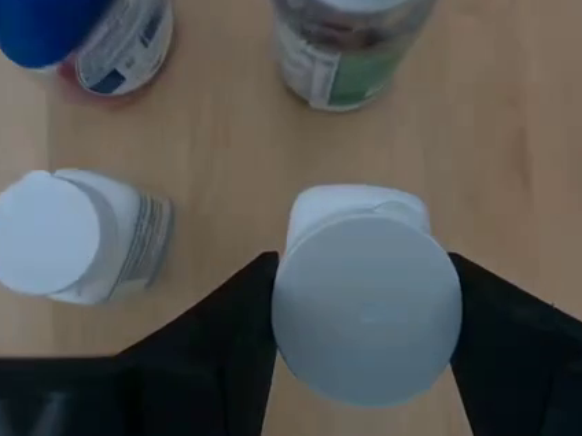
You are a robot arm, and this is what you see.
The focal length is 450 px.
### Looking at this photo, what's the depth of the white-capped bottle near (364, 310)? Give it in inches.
About 3.6 in from the camera.

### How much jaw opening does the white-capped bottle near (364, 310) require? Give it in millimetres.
Close to 38 mm.

